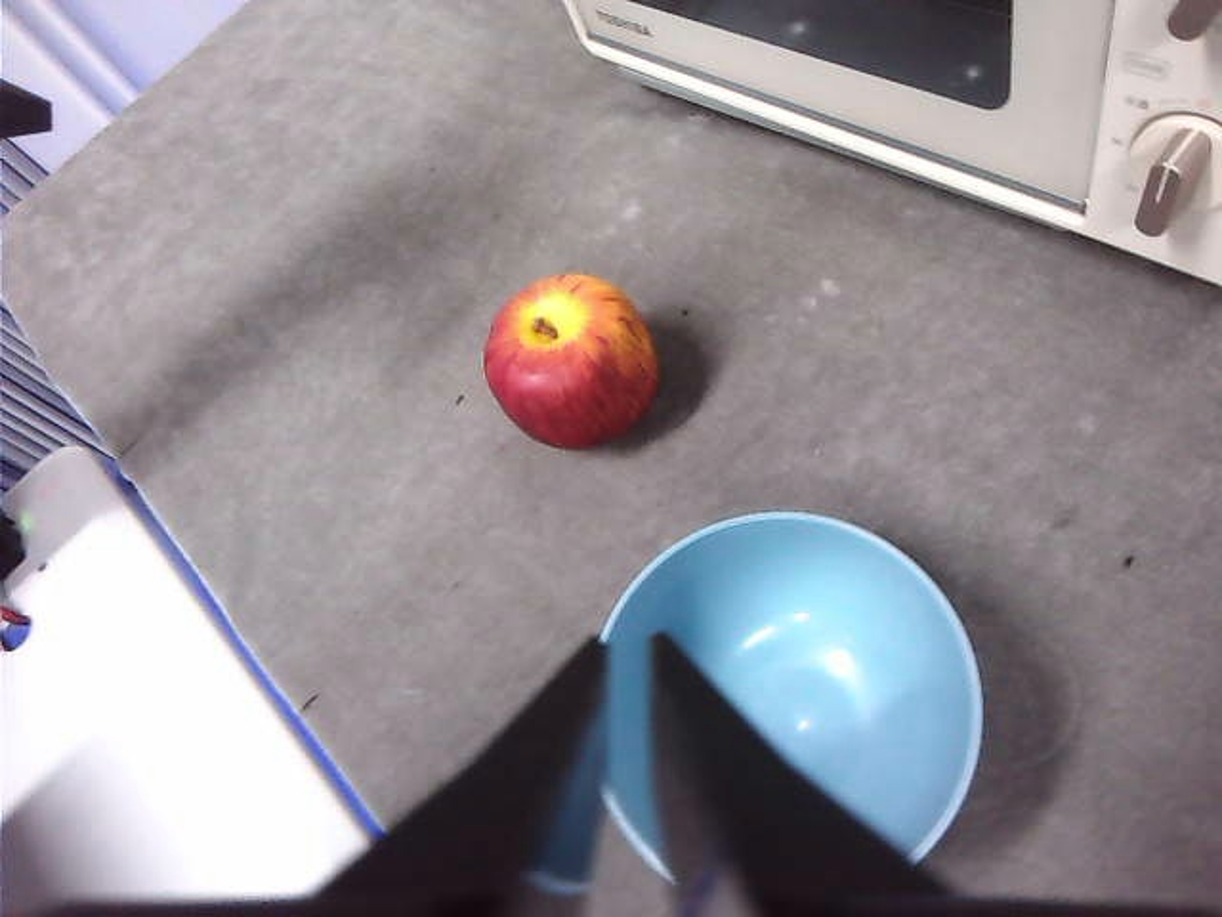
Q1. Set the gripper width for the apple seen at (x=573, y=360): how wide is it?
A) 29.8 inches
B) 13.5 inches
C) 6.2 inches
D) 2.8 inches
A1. D) 2.8 inches

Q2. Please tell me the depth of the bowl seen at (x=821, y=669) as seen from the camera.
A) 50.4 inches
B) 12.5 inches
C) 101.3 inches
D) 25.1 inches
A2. B) 12.5 inches

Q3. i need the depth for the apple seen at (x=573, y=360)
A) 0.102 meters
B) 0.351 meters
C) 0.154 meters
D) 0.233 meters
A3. B) 0.351 meters

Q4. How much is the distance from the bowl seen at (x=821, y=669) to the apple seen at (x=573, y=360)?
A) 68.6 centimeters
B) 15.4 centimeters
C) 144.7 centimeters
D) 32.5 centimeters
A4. B) 15.4 centimeters

